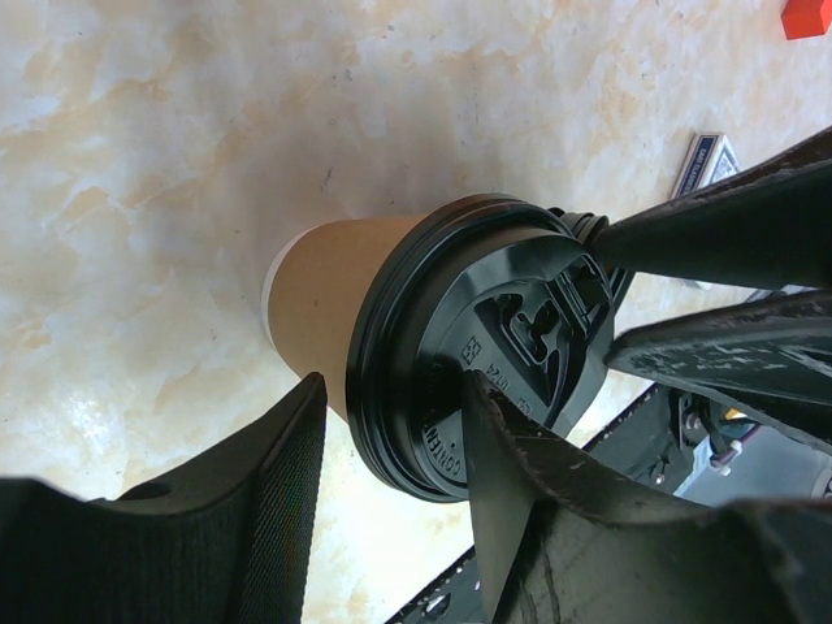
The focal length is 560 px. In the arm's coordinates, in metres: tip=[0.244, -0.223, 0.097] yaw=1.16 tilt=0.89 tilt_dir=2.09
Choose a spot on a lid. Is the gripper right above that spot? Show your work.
Lid: pixel (488, 293)
Going straight down, the gripper lands at: (392, 384)
Gap right in the picture ≈ 0.015 m
Gap up in the picture ≈ 0.025 m
Picture right, in the arm's axes = (cos(yaw), sin(yaw)) = (cos(1.16), sin(1.16)) = (0.399, 0.917)
Picture up, in the arm's axes = (-sin(yaw), cos(yaw)) = (-0.917, 0.399)
Move = gap right * picture right + gap up * picture up = 0.015 * (0.399, 0.917) + 0.025 * (-0.917, 0.399) = (-0.017, 0.024) m
New position = tip + move = (0.244, -0.223) + (-0.017, 0.024) = (0.227, -0.199) m
Length of the move = sqrt((-0.017)^2 + 0.024^2) = 0.029 m
Lined up (within 0.02 m)? 0.029 >= 0.02, so no
